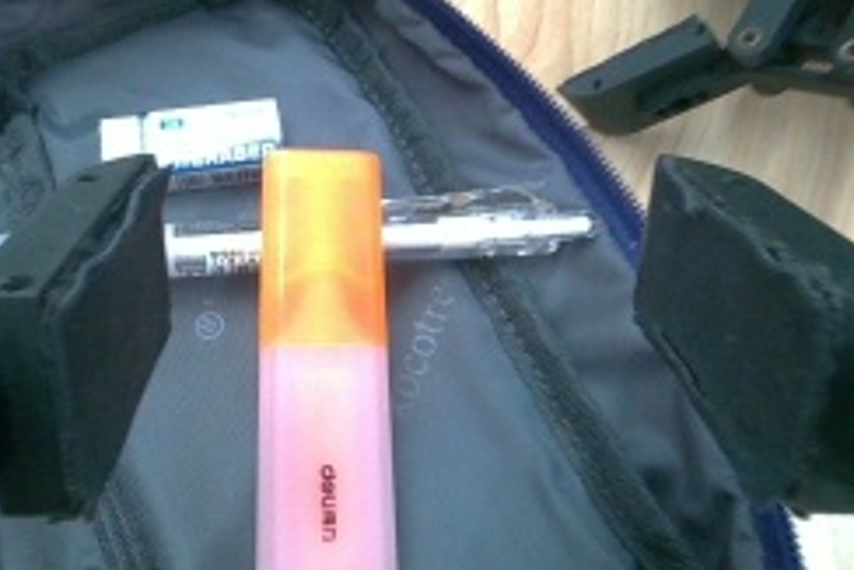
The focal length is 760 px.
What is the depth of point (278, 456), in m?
0.136
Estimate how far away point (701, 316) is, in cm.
9.2
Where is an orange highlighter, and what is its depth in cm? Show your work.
Location: (323, 379)
Edge pixels: (260, 395), (390, 395)
Apparent size = 390 - 260 = 130 px
Actual size: about 2.4 cm
Depth = focal length * actual size / apparent size = 760 * 2.4 / 130 = 14.0 cm
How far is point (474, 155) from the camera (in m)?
0.189
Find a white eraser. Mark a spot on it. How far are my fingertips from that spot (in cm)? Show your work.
Where the fingertips would meet: at (425, 234), depth: about 11.2 cm
White eraser: at (194, 127), depth: about 18.2 cm
Forward = object depth - fingertip depth = 18.2 - 11.2 = 7.0 cm
Right of the fingertips: about -4.9 cm
Down from the fingertips: about -2.4 cm
Straight-line distance = sqrt(forward^2 + right^2 + down^2) = sqrt(7.0^2 + (-4.9)^2 + (-2.4)^2) = 8.9 cm
